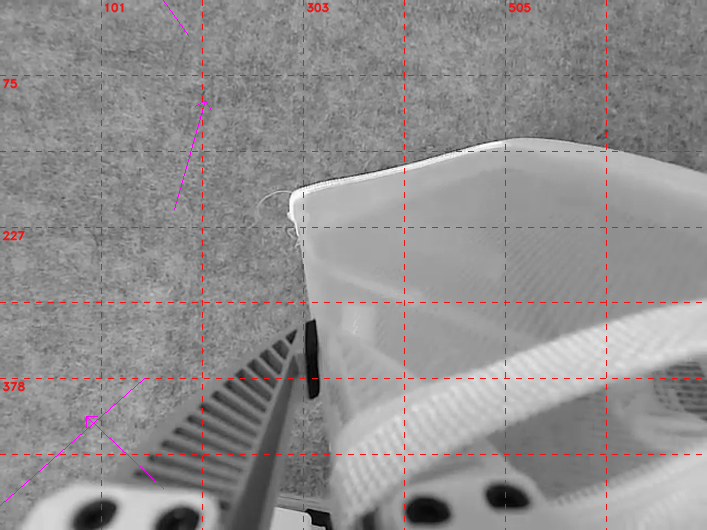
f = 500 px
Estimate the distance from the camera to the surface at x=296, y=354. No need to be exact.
4 inches.
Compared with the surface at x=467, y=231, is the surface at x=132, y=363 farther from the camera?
Yes.
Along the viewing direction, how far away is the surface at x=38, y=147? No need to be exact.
10 inches.
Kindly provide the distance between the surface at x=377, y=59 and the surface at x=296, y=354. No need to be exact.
8 inches.
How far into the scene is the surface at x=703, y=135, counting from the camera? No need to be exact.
11 inches.
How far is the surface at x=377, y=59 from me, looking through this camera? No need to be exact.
10 inches.
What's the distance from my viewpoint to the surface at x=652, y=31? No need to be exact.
11 inches.
